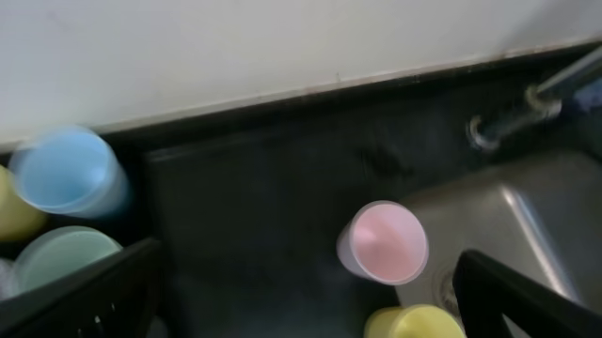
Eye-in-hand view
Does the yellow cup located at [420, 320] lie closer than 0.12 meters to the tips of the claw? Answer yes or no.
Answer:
no
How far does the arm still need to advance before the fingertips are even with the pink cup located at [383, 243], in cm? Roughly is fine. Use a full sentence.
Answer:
The approach depth from the fingertips to the pink cup located at [383, 243] is about 19 centimeters.
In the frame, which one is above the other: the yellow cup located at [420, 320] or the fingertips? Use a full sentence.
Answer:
In the frame, the fingertips are above the yellow cup located at [420, 320].
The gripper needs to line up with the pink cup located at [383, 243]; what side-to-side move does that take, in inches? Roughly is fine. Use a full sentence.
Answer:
Centering the tool tip on the pink cup located at [383, 243] calls for a sideways translation of 3 inches right.
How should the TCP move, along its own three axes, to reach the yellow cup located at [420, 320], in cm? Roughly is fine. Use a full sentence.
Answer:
The fingertips will meet the yellow cup located at [420, 320] after a gripper-frame move of 11 centimeters right, 18 centimeters down and 13 centimeters forward.
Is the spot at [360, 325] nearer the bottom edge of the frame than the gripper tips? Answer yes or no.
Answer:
Yes.
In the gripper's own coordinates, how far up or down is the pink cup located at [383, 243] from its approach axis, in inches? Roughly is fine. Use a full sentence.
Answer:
The up/down offset of the pink cup located at [383, 243] from the tool axis, in the gripper frame, is 6 inches down.
